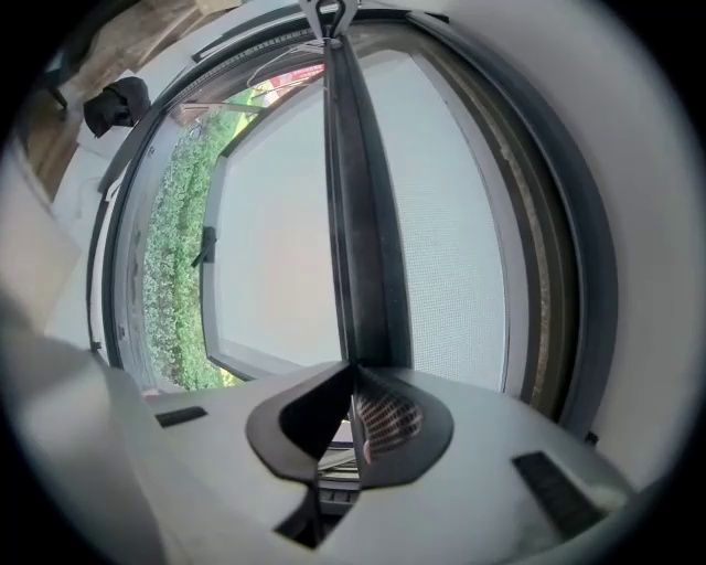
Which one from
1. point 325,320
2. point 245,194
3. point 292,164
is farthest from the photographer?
point 245,194

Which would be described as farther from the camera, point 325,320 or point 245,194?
point 245,194

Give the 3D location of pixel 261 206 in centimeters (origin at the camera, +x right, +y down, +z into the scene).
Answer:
(-23.8, -18.6, 37.8)

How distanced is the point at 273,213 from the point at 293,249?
126mm

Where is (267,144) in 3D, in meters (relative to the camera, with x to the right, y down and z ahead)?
(-0.270, -0.420, 0.399)

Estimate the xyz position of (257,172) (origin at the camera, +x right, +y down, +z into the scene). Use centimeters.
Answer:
(-28.6, -31.4, 40.2)

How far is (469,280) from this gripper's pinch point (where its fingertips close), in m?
0.198

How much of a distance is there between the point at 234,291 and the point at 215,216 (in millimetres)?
326

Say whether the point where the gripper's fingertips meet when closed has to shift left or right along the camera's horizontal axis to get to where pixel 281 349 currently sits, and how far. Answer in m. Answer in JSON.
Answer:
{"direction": "left", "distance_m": 0.150}

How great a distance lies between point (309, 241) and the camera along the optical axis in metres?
0.308

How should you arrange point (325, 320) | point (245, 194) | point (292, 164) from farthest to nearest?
1. point (245, 194)
2. point (292, 164)
3. point (325, 320)

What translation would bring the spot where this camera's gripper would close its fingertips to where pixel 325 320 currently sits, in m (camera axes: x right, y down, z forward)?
(-0.043, 0.020, 0.178)

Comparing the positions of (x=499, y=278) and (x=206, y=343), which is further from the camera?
(x=206, y=343)

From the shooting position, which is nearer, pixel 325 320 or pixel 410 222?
pixel 410 222

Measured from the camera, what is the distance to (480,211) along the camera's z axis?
0.198 m

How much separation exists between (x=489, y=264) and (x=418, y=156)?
20.6 cm

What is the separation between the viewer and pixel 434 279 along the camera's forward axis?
0.719 ft

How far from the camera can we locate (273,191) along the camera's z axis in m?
0.365

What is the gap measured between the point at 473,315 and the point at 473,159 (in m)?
0.243

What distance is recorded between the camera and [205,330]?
1.432 ft

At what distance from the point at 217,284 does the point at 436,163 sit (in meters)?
0.666

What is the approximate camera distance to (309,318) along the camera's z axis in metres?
0.299

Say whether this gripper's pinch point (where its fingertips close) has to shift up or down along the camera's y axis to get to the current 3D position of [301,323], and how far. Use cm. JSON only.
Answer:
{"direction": "down", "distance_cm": 3.3}

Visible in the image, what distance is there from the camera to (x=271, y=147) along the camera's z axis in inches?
15.20

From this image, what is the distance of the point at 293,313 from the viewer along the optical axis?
0.316 meters

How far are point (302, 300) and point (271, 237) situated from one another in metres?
0.171

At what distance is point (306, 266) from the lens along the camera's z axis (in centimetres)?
30.8
